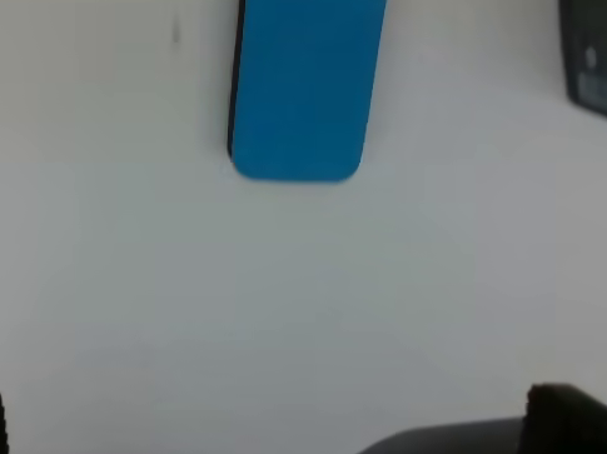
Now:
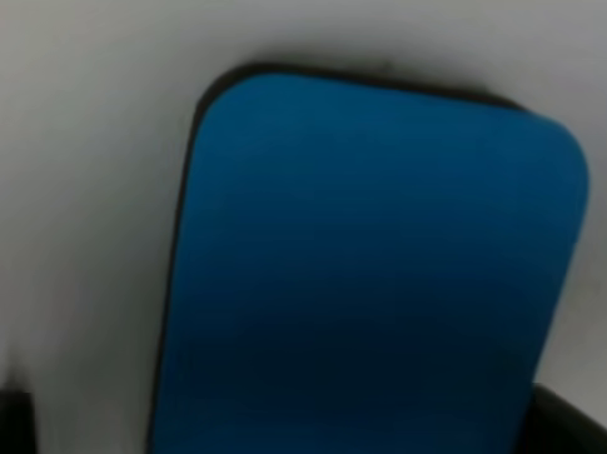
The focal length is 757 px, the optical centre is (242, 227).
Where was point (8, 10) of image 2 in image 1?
out of view
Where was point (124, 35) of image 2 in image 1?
out of view
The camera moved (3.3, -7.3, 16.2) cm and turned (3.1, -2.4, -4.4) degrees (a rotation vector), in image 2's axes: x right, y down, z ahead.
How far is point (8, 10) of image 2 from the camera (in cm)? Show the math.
Same point in image 1: out of view, so can't triangulate
Depth ≈ 9.2 cm
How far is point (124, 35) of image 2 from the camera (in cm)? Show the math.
Same point in image 1: out of view, so can't triangulate
Depth ≈ 9.5 cm
